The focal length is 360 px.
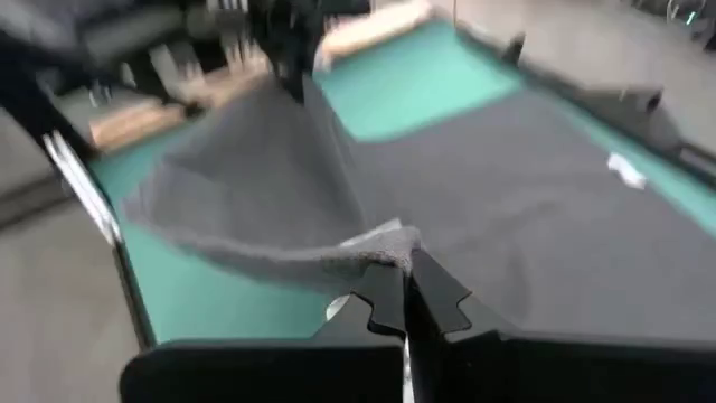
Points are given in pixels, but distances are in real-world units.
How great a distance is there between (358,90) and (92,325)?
577mm

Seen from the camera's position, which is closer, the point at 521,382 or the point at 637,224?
the point at 521,382

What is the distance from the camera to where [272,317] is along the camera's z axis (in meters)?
0.448

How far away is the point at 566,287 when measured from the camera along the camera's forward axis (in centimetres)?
43.6

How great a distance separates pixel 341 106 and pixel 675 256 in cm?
55.4

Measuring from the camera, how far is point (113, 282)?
50.6 centimetres

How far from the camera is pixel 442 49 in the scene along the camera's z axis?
79.9 centimetres

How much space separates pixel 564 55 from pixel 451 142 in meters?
2.078

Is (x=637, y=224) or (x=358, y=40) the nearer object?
(x=637, y=224)

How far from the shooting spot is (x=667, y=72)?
199.3 centimetres

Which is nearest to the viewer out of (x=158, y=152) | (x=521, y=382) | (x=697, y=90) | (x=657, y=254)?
(x=521, y=382)

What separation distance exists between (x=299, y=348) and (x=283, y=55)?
0.375m

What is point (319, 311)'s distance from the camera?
447 mm

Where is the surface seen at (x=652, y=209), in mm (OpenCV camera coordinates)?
(406, 10, 496)

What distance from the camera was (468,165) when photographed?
566 mm

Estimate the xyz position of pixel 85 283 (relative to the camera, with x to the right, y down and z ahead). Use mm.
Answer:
(-387, 114, 507)

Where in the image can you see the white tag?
(386, 227)

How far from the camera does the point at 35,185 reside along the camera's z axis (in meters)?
0.613
